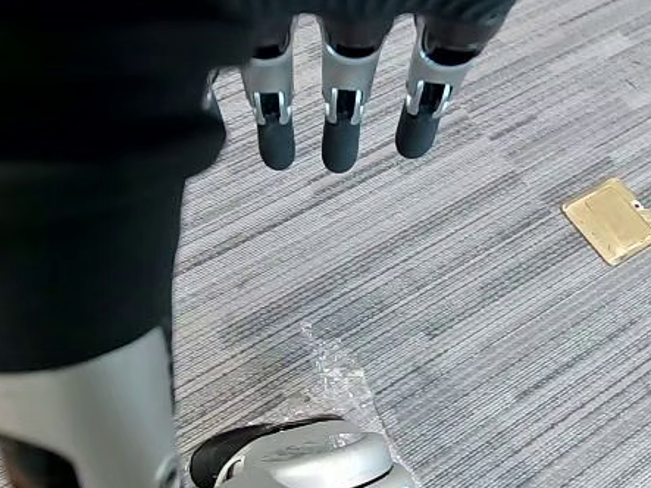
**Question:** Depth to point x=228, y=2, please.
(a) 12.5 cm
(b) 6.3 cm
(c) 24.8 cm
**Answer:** b

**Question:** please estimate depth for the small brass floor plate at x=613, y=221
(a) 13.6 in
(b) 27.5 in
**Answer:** b

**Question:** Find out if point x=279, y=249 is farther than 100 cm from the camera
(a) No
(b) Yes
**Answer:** a

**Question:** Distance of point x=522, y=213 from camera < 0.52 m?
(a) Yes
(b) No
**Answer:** b

